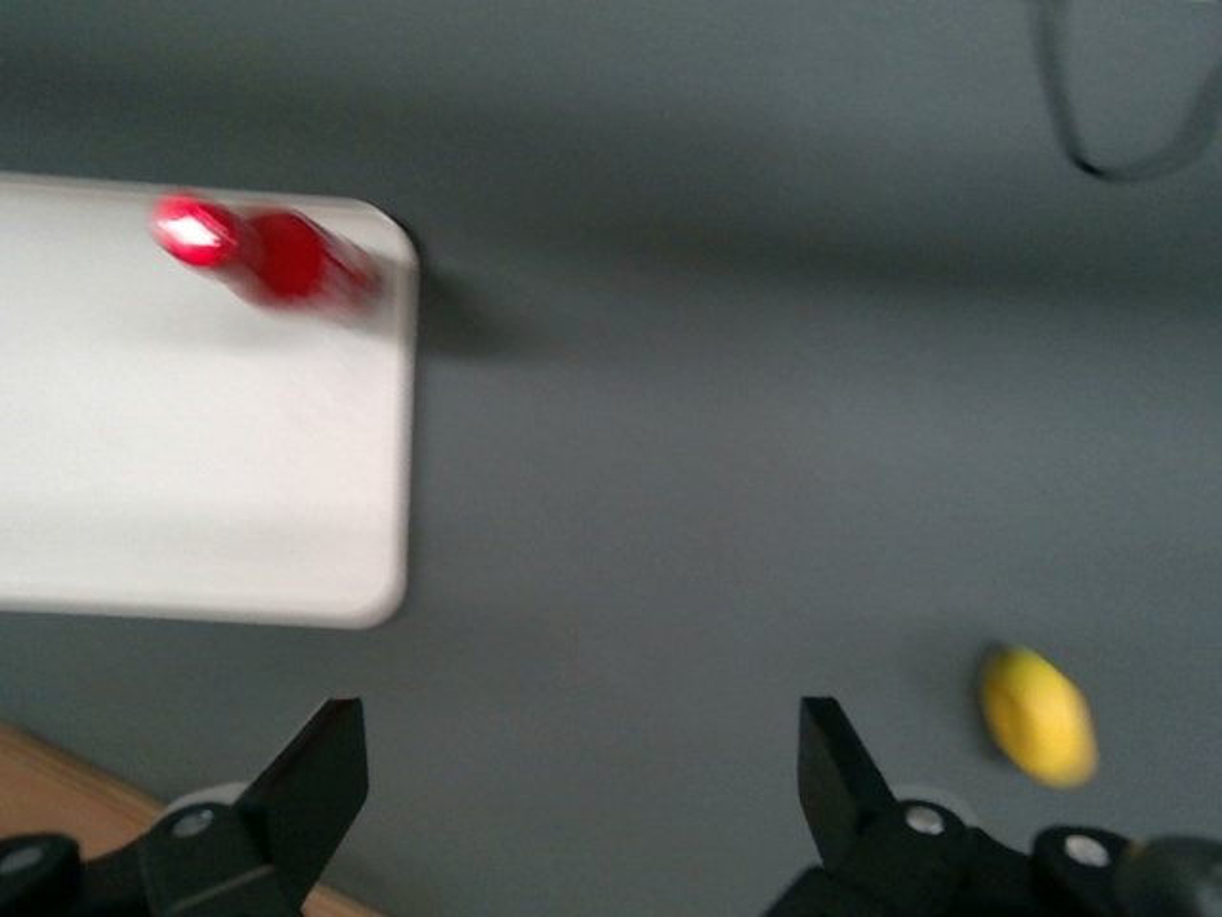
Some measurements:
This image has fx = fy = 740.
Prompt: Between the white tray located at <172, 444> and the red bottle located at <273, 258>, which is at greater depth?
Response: The white tray.

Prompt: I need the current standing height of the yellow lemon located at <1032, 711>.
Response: 6.5 cm.

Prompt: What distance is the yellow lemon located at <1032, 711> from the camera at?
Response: 46.7 cm.

